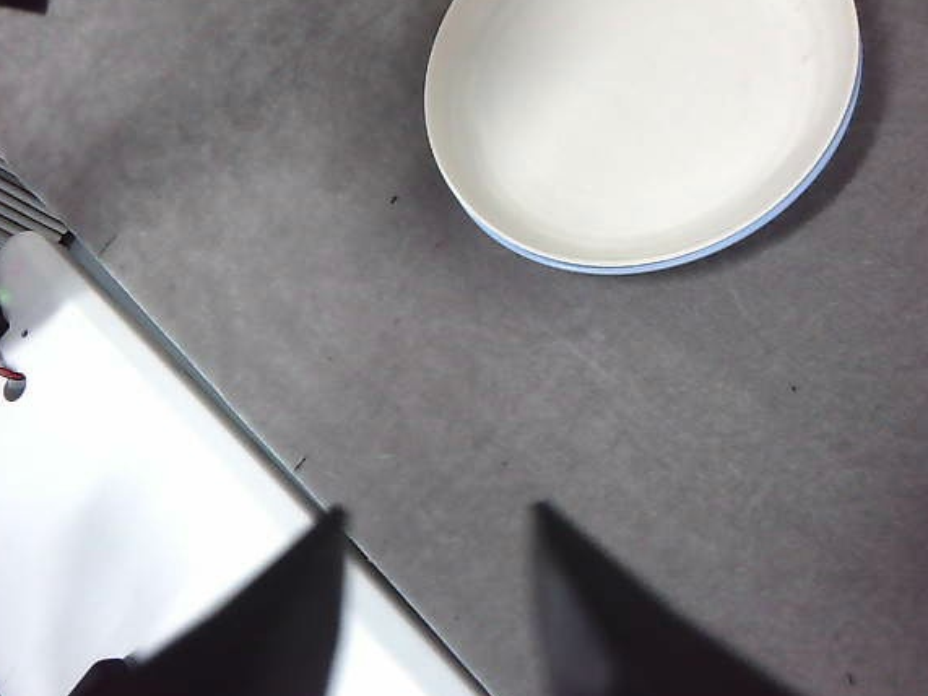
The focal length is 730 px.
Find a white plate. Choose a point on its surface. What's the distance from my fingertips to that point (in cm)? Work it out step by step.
Where the fingertips would meet: at (441, 528), depth ~ 12.3 cm
White plate: at (626, 114), depth ~ 37.5 cm
Ahead = object depth - fingertip depth = 37.5 - 12.3 = 25.2 cm
Right of the fingertips ~ 9.6 cm
Down from the fingertips ~ -15.1 cm
Straight-line distance = sqrt(ahead**2 + right**2 + down**2) = sqrt(25.2**2 + 9.6**2 + (-15.1)**2) = 30.9 cm
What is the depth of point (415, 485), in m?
0.367
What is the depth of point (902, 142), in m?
0.330
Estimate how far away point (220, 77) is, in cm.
50.1
